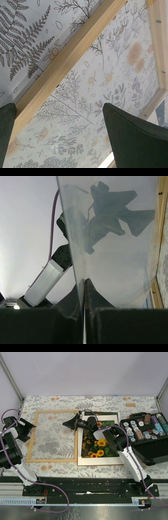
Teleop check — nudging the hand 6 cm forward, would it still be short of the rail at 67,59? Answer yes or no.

no

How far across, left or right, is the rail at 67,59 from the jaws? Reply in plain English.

About 0.7 cm to the right, I think.

